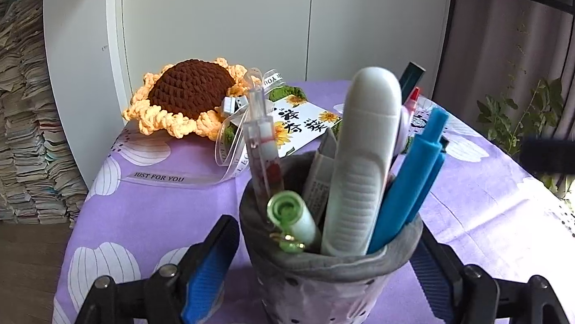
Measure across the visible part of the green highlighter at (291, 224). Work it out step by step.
Real span ≈ 1.1 cm
Edge pixels: (280, 229), (311, 216)
Span in pixels = sqrt((311 - 280)^2 + (229 - 216)^2) = 34 px
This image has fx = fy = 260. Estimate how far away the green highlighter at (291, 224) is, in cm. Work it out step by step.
Depth = focal length * real span / span in pixels = 260 * 1.1 / 34 = 8.4 cm
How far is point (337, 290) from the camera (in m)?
0.08
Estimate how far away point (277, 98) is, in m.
0.34
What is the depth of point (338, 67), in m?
0.75
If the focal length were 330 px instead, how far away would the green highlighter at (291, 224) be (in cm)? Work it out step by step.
Depth = focal length * real span / span in pixels = 330 * 1.1 / 34 = 10.7 cm
